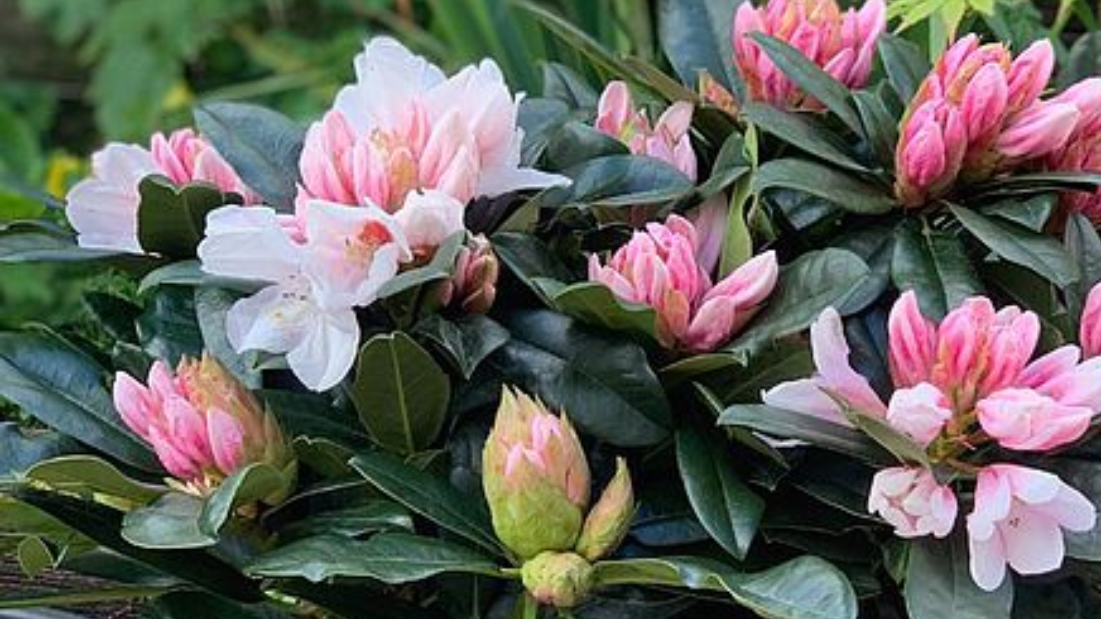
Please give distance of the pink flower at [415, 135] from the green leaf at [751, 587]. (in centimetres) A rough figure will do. The distance is about 24 cm.
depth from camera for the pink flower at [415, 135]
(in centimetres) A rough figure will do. Estimated at 117 cm.
